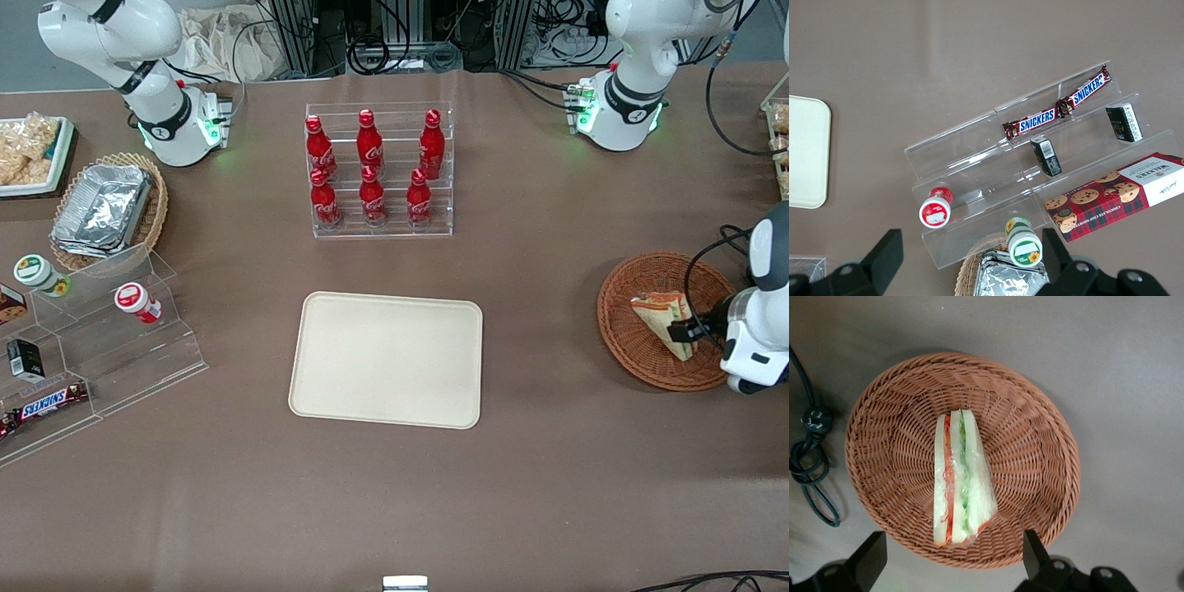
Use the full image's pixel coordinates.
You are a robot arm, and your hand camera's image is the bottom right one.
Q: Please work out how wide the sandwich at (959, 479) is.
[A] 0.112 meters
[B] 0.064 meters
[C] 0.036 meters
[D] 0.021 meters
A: [B] 0.064 meters
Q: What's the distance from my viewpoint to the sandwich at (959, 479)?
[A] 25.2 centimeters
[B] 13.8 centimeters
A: [A] 25.2 centimeters
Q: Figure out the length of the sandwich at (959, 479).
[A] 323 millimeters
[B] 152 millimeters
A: [B] 152 millimeters
